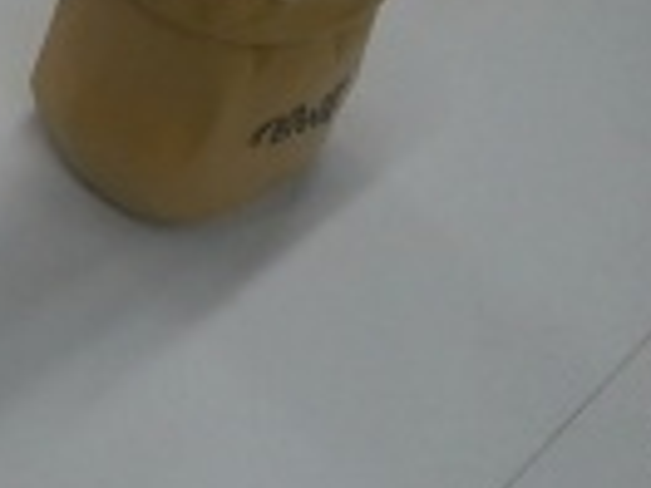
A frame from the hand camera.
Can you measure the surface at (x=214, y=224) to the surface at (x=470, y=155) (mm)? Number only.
89
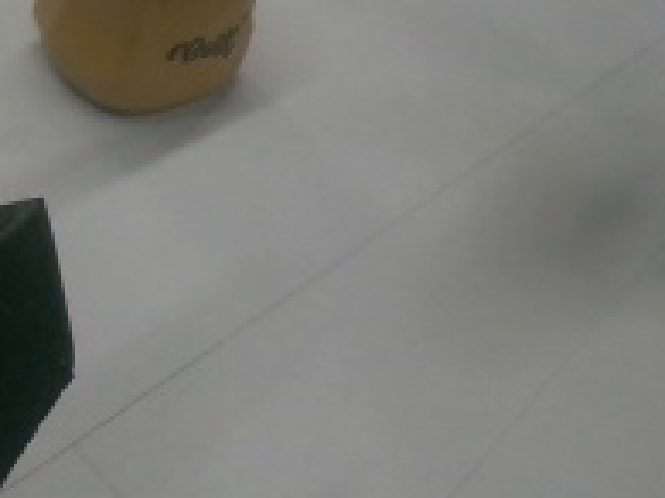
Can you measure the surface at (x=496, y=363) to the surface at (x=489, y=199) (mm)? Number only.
92
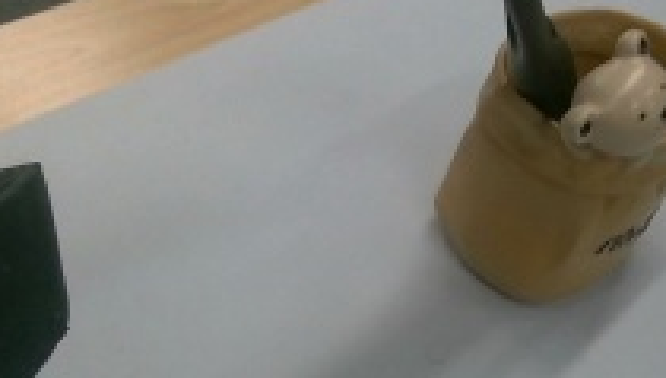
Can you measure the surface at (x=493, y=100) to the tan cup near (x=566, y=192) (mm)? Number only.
37
